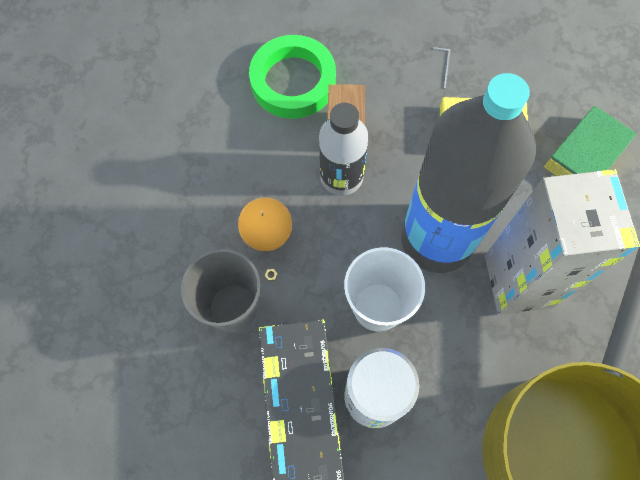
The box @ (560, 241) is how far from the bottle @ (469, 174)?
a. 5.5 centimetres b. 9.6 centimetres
b

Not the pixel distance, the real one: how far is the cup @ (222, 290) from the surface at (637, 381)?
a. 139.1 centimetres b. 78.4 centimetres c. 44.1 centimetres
c

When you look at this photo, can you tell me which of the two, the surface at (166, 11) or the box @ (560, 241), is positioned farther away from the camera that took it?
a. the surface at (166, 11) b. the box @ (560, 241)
a

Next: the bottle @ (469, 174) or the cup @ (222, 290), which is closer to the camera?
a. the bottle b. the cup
a

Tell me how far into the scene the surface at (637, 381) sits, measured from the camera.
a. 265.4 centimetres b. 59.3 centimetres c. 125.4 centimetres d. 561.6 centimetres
b

